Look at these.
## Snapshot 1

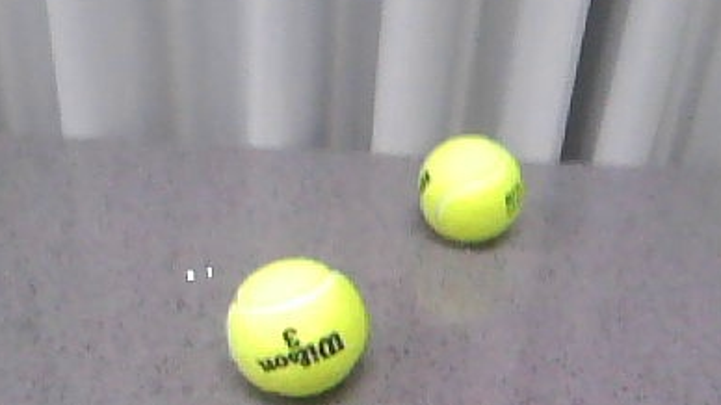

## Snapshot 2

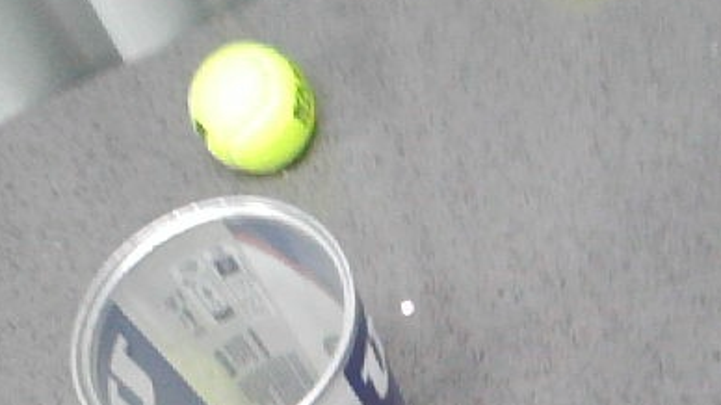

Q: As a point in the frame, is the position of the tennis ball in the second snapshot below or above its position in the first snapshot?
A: above
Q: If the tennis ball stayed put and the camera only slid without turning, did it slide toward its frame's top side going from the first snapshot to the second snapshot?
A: no
